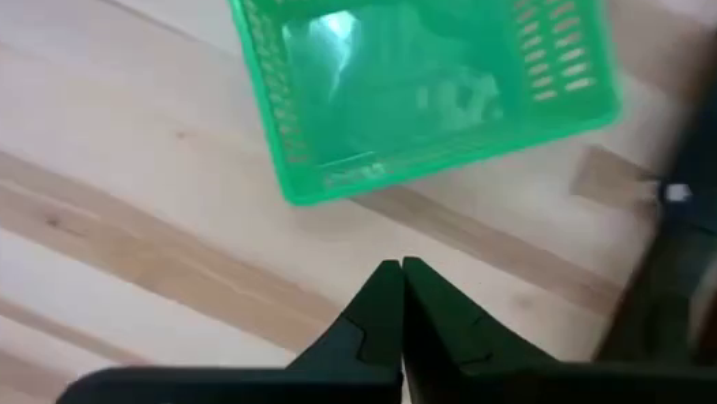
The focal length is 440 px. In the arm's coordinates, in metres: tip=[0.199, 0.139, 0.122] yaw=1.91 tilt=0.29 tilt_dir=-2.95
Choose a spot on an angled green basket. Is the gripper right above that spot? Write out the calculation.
Angled green basket: at (430, 64)
Where the gripper would land: (364, 219)
Gap right in the image ≈ 0.035 m
Gap up in the image ≈ 0.084 m
Image right, in the arm's axes = (cos(yaw), sin(yaw)) = (cos(1.91), sin(1.91)) = (-0.333, 0.943)
Image up, in the arm's axes = (-sin(yaw), cos(yaw)) = (-0.943, -0.333)
Move = gap right × image right + gap up × image up = 0.035 × (-0.333, 0.943) + 0.084 × (-0.943, -0.333) = (-0.091, 0.005) m
Target = tip + move = (0.199, 0.139) + (-0.091, 0.005) = (0.108, 0.144) m
Distance to move = √((-0.091)² + 0.005²) = 0.091 m
Lined up (within 0.02 m)? 0.091 ≥ 0.02, so no
